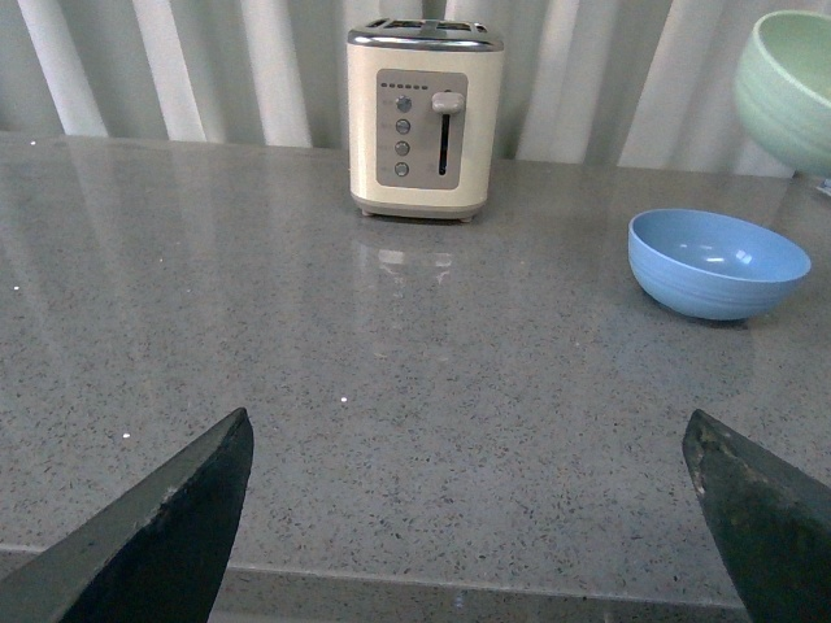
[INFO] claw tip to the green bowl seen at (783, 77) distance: 0.31 metres.
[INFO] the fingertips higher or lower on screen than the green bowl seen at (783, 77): Lower.
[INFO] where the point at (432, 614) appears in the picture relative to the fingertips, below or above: Below.
